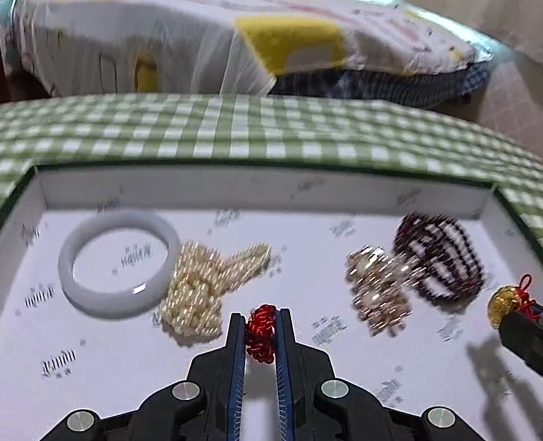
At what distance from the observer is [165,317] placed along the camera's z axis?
14.4cm

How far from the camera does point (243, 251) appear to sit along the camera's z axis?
0.187 meters

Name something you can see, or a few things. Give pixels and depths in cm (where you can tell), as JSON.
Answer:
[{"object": "small red knotted cord charm", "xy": [261, 332]}, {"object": "green-and-white checked tablecloth", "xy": [256, 126], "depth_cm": 32.1}, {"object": "smooth white stone bangle", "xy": [120, 268]}]

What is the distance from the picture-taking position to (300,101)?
402mm

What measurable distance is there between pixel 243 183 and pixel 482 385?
18.0 cm

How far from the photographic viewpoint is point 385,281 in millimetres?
176

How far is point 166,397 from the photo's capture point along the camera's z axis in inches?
2.72

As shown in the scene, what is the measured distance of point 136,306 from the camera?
153 mm

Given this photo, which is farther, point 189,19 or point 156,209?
point 189,19

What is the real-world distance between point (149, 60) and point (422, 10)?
1.426m

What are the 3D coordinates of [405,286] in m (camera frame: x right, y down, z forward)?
(0.078, 0.038, 0.186)

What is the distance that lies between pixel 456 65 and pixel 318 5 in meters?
0.601

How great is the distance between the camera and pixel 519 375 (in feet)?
0.478

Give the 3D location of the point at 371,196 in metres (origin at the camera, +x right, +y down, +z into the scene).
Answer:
(0.066, -0.016, 0.222)

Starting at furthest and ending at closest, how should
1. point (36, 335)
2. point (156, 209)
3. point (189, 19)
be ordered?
point (189, 19)
point (156, 209)
point (36, 335)

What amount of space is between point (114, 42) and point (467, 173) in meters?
0.670

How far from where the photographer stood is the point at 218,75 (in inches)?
17.07

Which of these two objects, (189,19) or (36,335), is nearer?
(36,335)
